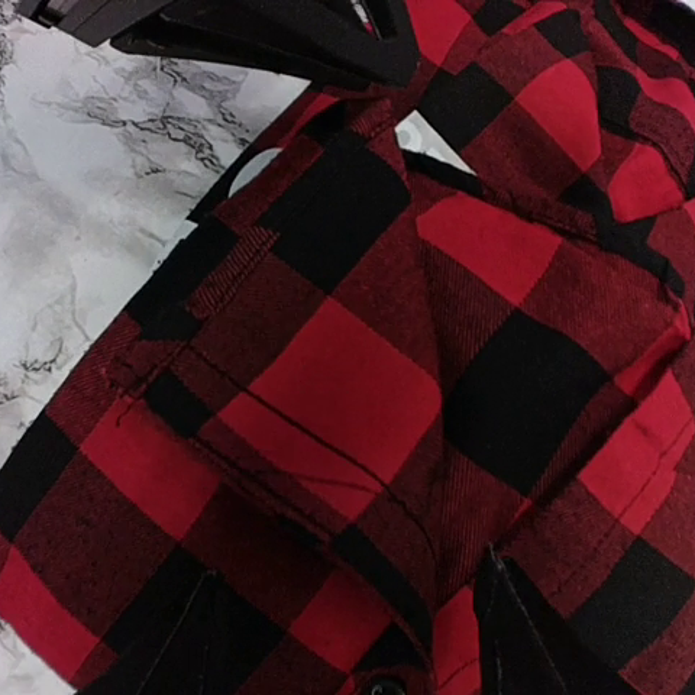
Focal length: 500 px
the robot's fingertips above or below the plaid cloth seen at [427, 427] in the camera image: below
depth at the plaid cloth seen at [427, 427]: 11.6 cm
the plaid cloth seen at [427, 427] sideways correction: right 2.1 cm
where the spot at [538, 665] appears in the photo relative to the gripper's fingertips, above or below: below
